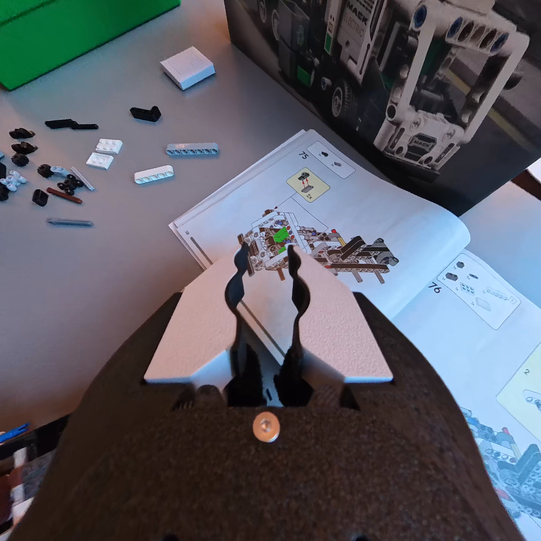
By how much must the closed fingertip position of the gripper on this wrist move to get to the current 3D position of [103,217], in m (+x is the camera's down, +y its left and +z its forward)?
(-0.037, 0.163, 0.071)

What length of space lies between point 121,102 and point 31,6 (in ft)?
0.409

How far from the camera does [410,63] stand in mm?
152

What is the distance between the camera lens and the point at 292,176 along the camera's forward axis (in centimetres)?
22.6

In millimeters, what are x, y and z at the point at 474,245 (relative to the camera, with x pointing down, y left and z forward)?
(-21, -175, 195)

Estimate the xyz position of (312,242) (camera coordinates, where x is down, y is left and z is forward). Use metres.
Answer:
(-0.024, -0.036, 0.194)

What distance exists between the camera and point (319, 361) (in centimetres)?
6.7

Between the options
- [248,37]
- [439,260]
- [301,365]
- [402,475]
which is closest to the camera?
[402,475]

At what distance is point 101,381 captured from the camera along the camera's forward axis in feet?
0.204

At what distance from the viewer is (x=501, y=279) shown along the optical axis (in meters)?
0.182

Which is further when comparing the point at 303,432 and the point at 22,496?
the point at 22,496

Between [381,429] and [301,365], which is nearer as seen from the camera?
[381,429]

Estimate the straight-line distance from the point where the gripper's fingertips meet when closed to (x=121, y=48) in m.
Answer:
0.384

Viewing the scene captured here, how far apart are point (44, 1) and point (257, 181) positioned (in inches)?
12.68

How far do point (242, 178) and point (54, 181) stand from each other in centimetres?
20.0

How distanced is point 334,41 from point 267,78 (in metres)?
0.117

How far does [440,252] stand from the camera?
6.83 inches

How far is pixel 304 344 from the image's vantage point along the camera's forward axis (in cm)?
7.2

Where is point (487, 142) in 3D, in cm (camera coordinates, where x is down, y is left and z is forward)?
(-8.1, -13.8, 14.4)

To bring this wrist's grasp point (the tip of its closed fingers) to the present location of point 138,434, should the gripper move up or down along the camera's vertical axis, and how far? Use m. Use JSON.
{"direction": "down", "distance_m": 0.050}

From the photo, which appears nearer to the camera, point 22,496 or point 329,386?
point 329,386

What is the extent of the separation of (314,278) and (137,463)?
81mm

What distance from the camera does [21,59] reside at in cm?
27.5

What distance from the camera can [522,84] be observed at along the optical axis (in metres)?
0.118

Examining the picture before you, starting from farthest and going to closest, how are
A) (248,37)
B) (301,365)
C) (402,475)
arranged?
1. (248,37)
2. (301,365)
3. (402,475)

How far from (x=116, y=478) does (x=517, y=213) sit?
31.1 centimetres

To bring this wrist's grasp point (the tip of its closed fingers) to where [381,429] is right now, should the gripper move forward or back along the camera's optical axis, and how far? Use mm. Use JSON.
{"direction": "back", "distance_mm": 103}
